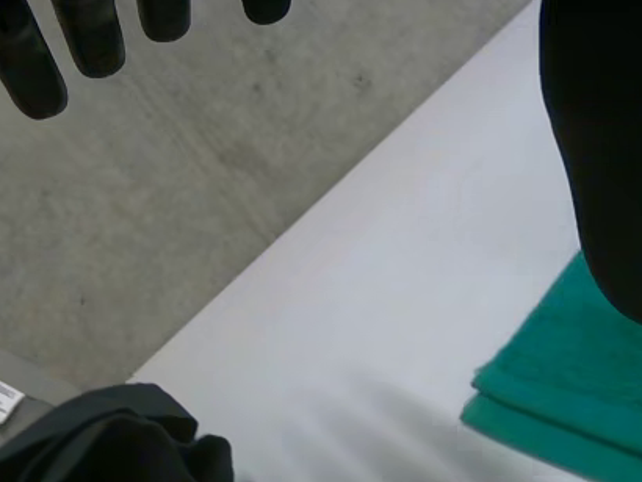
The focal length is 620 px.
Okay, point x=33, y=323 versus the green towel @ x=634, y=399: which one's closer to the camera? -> the green towel @ x=634, y=399
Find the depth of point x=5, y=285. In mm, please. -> around 625 mm
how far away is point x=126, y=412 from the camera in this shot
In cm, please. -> around 29.3 cm
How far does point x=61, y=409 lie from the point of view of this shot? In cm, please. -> around 31.2 cm
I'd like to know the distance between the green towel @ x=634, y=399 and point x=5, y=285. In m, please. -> around 0.590 m
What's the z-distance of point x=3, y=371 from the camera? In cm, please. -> around 36.4 cm
